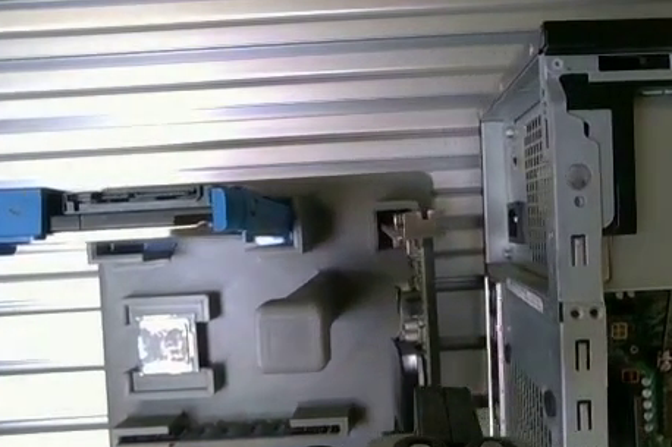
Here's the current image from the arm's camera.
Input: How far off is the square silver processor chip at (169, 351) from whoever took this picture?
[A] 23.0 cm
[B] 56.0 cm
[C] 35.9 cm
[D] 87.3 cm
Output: C
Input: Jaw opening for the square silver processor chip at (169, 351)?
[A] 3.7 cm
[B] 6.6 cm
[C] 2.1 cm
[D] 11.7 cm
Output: A
